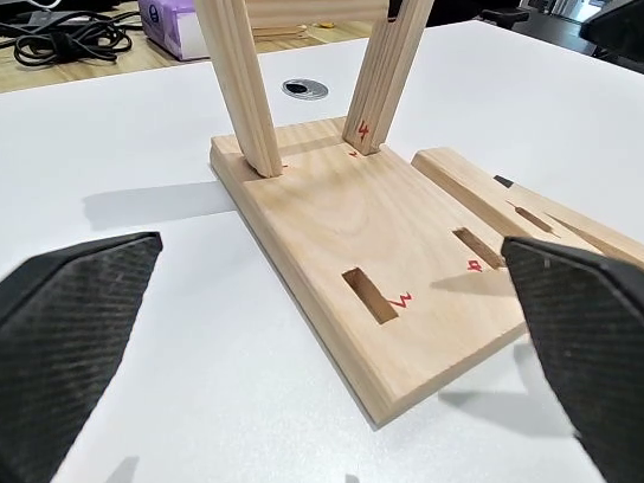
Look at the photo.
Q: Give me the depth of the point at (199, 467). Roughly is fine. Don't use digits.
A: sixteen centimetres
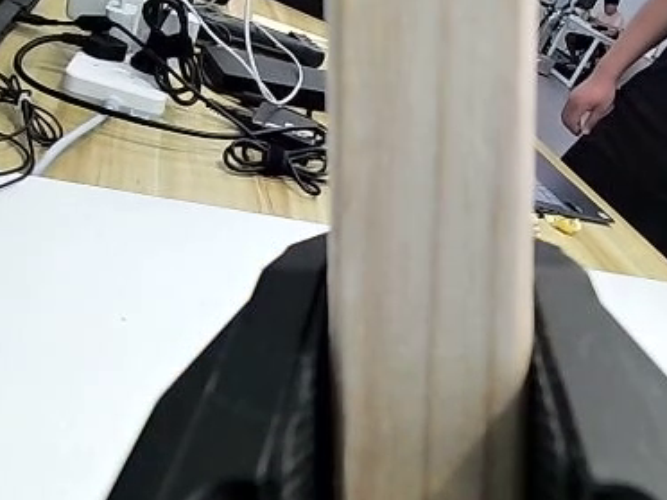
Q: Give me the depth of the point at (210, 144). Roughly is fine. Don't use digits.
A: sixty-two centimetres
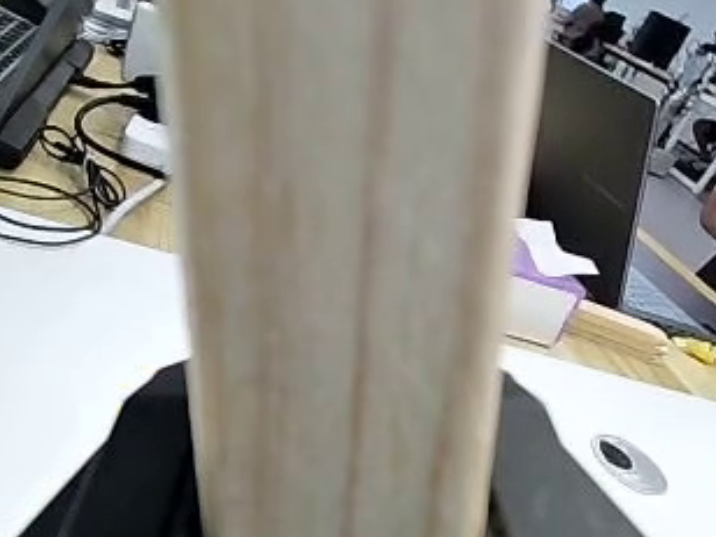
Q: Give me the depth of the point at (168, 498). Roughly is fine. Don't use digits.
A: six centimetres
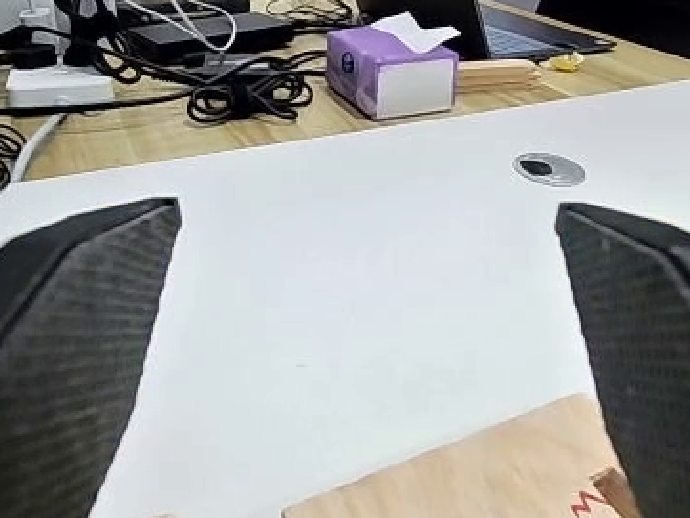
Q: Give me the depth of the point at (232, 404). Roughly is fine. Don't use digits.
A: twenty-eight centimetres
